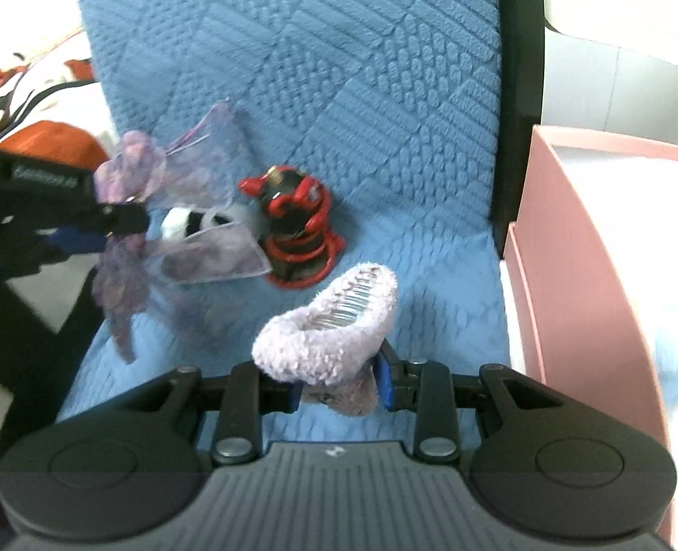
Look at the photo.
- Estimate the distance between the camera and the cushion located at x=378, y=91. (in inches) No need to be exact.
- 8 inches
- Give a pixel on the pink open box, and its distance along the optical axis in inches.
- x=602, y=255, 4 inches
